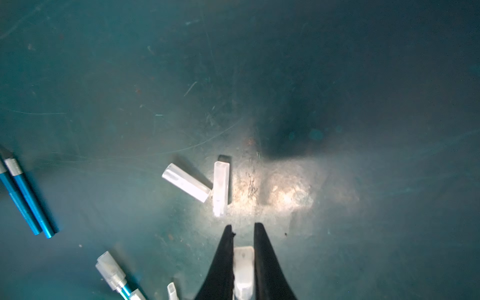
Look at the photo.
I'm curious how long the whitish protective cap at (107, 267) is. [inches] Tip to tip, the whitish protective cap at (107, 267) measures about 1.8 inches.
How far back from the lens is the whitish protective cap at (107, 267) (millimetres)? The whitish protective cap at (107, 267) is at a depth of 212 millimetres.
